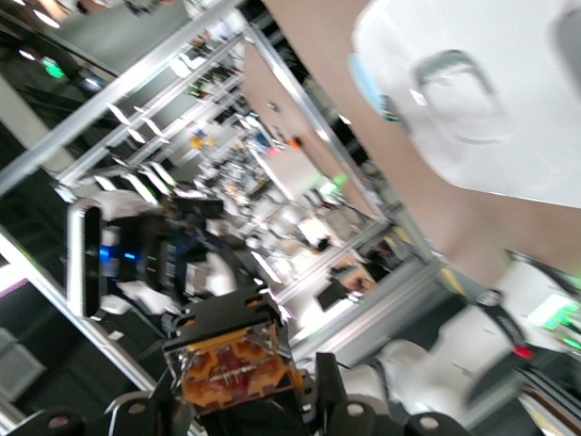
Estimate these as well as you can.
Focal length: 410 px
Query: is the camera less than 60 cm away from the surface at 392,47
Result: yes
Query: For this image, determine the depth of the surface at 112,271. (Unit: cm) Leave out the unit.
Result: 34.8
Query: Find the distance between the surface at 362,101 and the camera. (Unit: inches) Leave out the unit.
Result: 44.0
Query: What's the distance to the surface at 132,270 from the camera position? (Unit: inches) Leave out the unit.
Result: 13.8
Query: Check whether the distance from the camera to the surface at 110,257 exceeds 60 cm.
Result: no
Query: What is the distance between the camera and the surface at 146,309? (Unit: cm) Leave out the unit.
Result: 36.3
